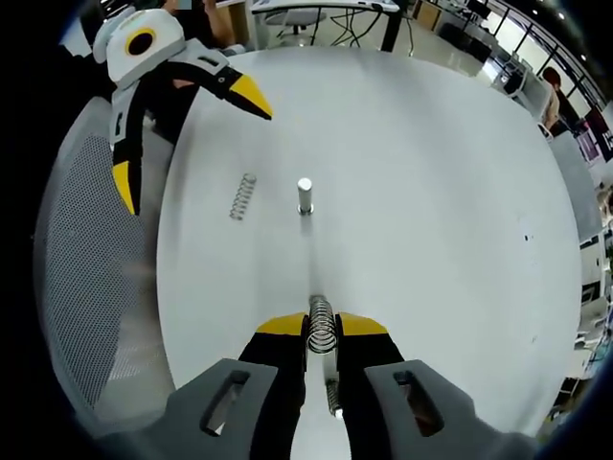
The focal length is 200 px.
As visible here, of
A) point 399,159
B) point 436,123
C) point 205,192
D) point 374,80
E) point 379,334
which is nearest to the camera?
point 379,334

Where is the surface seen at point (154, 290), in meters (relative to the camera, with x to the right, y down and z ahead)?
(-0.207, 0.083, 0.194)

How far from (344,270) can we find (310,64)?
1.225 feet

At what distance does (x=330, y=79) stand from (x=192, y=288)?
1.238 ft

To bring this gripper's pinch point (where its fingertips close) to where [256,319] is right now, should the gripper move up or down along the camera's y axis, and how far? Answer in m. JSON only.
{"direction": "down", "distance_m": 0.030}

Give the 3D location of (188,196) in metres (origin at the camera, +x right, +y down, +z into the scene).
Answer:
(-0.158, -0.037, 0.217)

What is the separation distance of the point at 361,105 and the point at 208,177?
0.796ft

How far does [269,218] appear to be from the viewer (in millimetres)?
211

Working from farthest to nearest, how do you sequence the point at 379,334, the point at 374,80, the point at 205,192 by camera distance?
1. the point at 374,80
2. the point at 205,192
3. the point at 379,334

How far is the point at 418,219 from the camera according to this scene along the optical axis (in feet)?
0.709

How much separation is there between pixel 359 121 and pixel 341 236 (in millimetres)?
170

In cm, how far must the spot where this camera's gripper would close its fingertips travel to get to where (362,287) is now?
8.1

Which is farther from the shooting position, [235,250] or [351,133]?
[351,133]

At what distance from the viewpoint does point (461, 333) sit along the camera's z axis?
17.6cm

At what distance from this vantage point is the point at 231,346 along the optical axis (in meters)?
0.171

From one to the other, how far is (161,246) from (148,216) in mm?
56

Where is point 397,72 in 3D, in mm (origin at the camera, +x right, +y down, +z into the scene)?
(173, -324, 310)

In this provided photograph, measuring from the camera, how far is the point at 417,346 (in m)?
0.175

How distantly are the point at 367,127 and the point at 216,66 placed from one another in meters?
0.206

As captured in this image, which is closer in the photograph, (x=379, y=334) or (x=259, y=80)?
(x=379, y=334)

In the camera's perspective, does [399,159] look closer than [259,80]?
Yes

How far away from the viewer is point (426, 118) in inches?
10.59

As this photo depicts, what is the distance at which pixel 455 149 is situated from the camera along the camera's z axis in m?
0.254

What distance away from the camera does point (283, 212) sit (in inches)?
8.41

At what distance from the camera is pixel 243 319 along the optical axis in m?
0.181

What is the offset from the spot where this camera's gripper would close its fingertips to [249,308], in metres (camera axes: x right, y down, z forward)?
(-0.069, 0.019, 0.059)

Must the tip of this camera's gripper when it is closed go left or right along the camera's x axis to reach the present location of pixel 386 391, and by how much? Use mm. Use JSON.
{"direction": "right", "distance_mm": 17}
